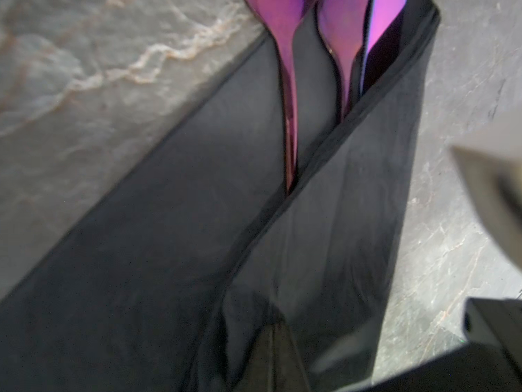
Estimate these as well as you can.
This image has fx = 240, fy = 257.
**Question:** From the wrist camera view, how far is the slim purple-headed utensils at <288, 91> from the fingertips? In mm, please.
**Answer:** Roughly 88 mm.

